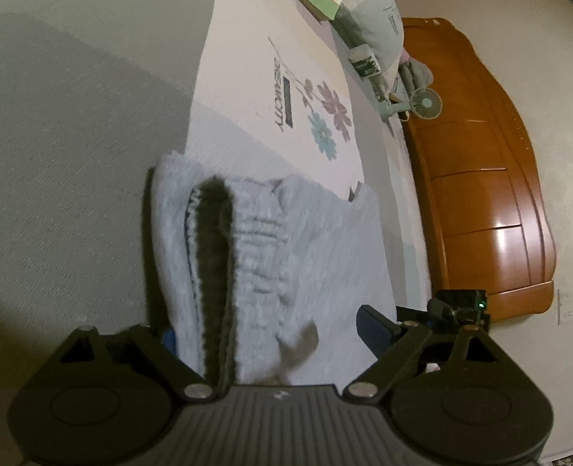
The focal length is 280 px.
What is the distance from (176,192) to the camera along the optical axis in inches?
4.83

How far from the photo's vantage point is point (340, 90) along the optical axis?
18.13 inches

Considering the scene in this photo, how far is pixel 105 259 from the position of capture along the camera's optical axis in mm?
102

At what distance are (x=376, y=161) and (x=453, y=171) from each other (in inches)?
27.42

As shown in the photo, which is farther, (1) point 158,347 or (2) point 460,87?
(2) point 460,87

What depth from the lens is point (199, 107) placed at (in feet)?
0.539

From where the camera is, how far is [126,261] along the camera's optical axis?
0.362ft

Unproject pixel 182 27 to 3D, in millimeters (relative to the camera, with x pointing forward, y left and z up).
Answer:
(158, 77, 156)

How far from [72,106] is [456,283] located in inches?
45.80

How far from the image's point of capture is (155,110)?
134mm

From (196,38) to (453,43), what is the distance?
1721 mm

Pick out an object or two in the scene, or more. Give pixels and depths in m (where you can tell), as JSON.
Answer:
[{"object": "small fan", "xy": [426, 104], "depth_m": 0.709}, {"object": "bed sheet", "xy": [78, 159], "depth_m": 0.096}, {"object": "wooden headboard", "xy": [490, 177], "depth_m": 0.950}, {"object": "folded pale-blue garment", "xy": [269, 252]}]

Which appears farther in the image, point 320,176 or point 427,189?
point 427,189

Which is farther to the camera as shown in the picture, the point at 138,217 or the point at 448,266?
the point at 448,266

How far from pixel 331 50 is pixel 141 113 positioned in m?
0.519

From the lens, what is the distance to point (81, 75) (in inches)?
3.75

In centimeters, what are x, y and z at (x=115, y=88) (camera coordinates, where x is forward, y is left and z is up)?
(11.3, 9.0, 7.8)

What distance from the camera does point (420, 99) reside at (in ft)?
2.323
